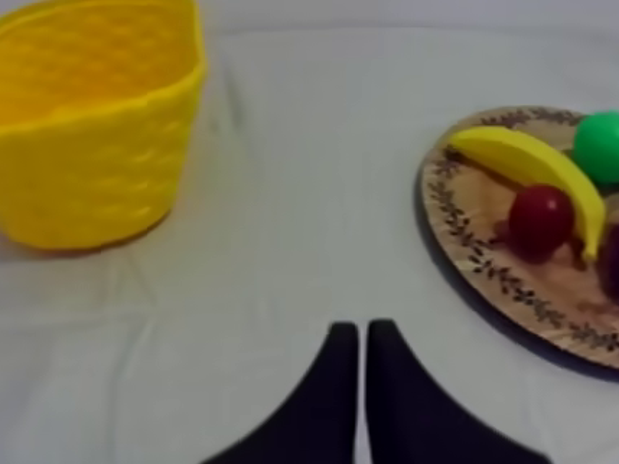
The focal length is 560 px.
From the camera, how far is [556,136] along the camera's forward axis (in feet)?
1.642

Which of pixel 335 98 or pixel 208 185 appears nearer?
pixel 208 185

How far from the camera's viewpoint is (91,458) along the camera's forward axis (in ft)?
0.869

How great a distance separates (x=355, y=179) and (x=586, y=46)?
0.516 meters

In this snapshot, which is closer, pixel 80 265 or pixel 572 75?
pixel 80 265

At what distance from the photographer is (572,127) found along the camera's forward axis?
510mm

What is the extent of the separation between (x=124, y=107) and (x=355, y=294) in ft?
0.612

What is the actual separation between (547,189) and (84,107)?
1.399ft

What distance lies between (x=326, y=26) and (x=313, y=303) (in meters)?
0.476

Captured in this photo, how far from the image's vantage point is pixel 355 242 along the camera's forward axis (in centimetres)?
39.9

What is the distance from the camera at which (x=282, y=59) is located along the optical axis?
2.083ft

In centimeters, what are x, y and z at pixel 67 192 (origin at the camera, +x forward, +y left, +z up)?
(33.4, 15.6, 2.6)

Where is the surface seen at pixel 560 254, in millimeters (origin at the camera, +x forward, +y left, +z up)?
(383, -185, -16)

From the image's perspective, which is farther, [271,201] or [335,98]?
[335,98]

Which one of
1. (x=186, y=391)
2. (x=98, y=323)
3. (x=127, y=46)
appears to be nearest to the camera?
(x=186, y=391)

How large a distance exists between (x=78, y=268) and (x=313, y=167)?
209 mm

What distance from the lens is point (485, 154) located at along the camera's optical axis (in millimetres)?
448

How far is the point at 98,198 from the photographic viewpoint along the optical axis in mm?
347

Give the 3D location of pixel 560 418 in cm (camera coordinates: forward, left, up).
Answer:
(28.5, -14.3, -10.8)

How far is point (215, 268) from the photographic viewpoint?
37.8 cm

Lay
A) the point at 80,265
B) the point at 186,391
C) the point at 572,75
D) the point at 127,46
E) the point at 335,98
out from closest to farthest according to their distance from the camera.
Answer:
the point at 186,391, the point at 80,265, the point at 127,46, the point at 335,98, the point at 572,75

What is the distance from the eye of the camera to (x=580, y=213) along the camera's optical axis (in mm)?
390
